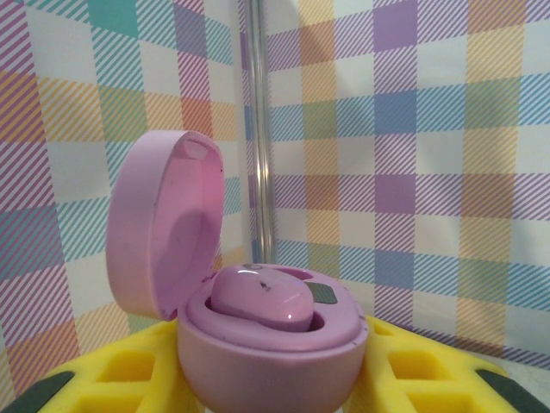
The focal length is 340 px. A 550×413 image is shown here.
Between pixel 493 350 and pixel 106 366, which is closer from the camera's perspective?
pixel 106 366

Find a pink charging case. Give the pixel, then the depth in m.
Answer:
(259, 357), 0.052 m

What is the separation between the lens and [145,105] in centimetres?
60.2

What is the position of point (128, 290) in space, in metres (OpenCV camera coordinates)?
(-0.027, 0.016, 0.063)

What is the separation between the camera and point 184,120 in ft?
2.248

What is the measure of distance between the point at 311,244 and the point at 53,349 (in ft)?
1.948

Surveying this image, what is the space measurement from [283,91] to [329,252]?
0.425m

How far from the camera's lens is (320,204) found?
0.859 meters

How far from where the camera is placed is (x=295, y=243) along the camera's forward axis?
0.914 metres

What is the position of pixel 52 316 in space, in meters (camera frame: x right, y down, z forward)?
(-0.321, 0.158, 0.478)

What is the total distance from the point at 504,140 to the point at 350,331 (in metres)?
0.732

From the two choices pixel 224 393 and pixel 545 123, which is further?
pixel 545 123

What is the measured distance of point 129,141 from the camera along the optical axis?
57.8 cm

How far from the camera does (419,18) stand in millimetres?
680

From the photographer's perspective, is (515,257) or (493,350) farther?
(493,350)

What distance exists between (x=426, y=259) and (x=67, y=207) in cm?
70.0

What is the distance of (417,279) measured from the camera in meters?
0.764

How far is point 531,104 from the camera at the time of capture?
61.4cm
